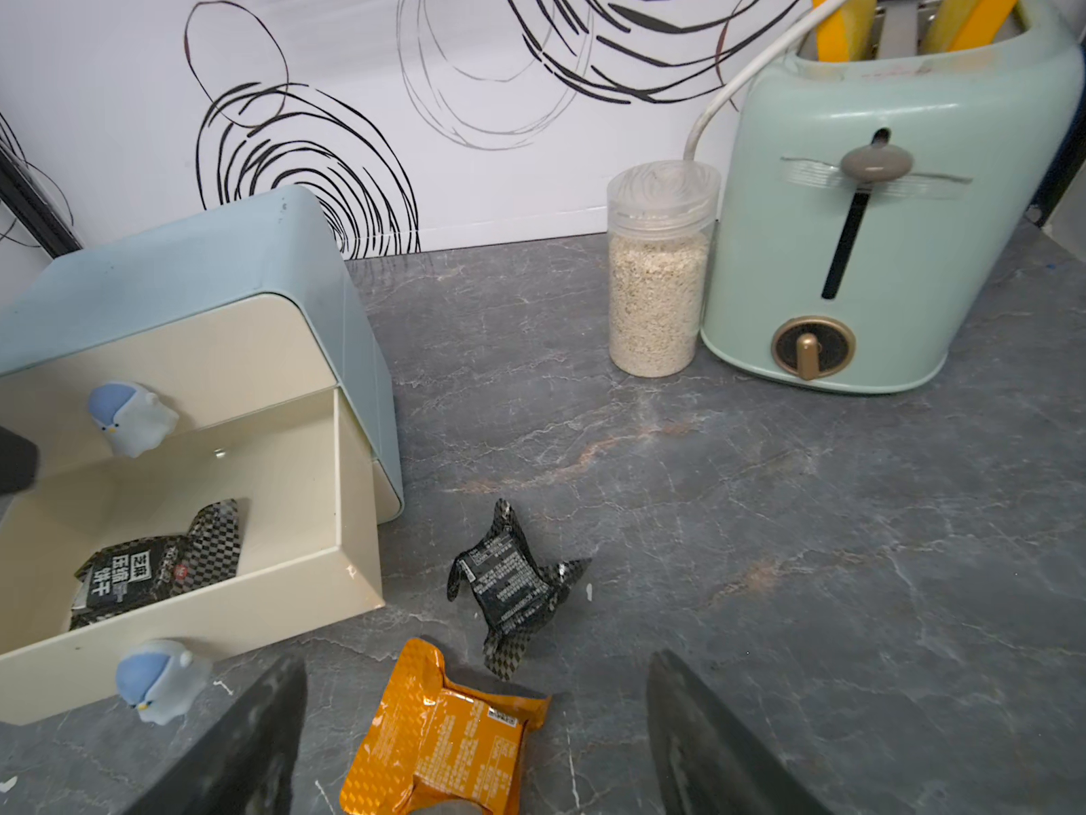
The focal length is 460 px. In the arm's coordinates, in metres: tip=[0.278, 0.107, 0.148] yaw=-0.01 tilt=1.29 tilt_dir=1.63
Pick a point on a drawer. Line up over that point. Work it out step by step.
Drawer: pixel (5, 666)
Going straight down, the gripper lands at: (565, 800)
Offset right in the picture ≈ -0.192 m
Offset up in the picture ≈ 0.026 m
Picture right, in the arm's axes = (cos(yaw), sin(yaw)) = (cos(-0.01), sin(-0.01)) = (1.000, -0.010)
Picture up, in the arm's axes = (-sin(yaw), cos(yaw)) = (0.010, 1.000)
Move = offset right * picture right + offset up * picture up = -0.192 * (1.000, -0.010) + 0.026 * (0.010, 1.000) = (-0.192, 0.028) m
New position = tip + move = (0.278, 0.107) + (-0.192, 0.028) = (0.086, 0.135) m
Length of the move = sqrt((-0.192)^2 + 0.028^2) = 0.194 m
Lined up to begin with (within 0.02 m)? 0.194 >= 0.02, so no
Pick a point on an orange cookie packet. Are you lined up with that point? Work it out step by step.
Orange cookie packet: pixel (439, 751)
Going straight down, the gripper lands at: (565, 800)
Offset right in the picture ≈ -0.050 m
Offset up in the picture ≈ 0.014 m
Picture right, in the arm's axes = (cos(yaw), sin(yaw)) = (cos(-0.01), sin(-0.01)) = (1.000, -0.010)
Picture up, in the arm's axes = (-sin(yaw), cos(yaw)) = (0.010, 1.000)
Move = offset right * picture right + offset up * picture up = -0.050 * (1.000, -0.010) + 0.014 * (0.010, 1.000) = (-0.050, 0.015) m
New position = tip + move = (0.278, 0.107) + (-0.050, 0.015) = (0.228, 0.122) m
Length of the move = sqrt((-0.050)^2 + 0.015^2) = 0.052 m
Lined up (within 0.02 m)? 0.052 >= 0.02, so no
